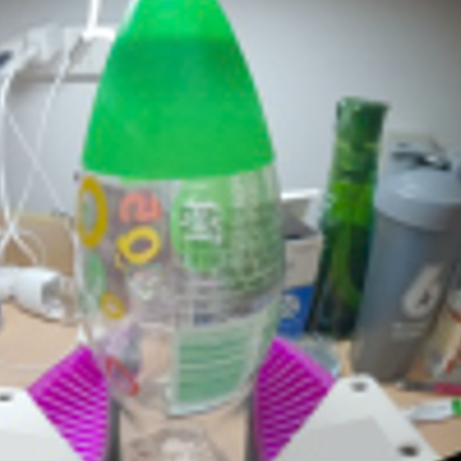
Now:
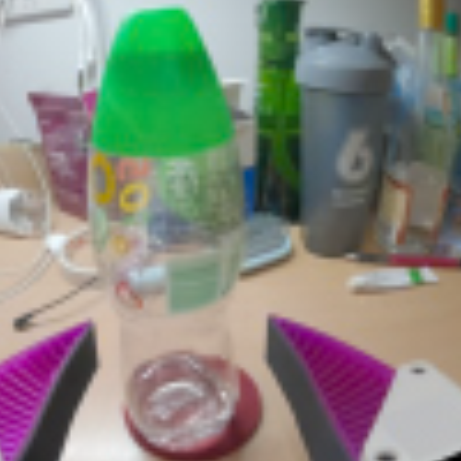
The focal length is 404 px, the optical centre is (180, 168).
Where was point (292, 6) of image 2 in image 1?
[375, 113]
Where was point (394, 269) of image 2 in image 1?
[438, 400]
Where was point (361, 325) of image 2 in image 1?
hidden
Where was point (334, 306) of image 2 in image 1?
hidden
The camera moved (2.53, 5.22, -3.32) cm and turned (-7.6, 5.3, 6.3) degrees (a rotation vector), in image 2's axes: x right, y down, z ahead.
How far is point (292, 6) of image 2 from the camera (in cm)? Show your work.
In image 1: (375, 113)
Lens distortion: too large to triangulate
Depth by eye ≈ 38.2 cm
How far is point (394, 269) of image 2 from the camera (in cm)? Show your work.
In image 1: (438, 400)
Lens distortion: too large to triangulate
Depth by eye ≈ 34.5 cm
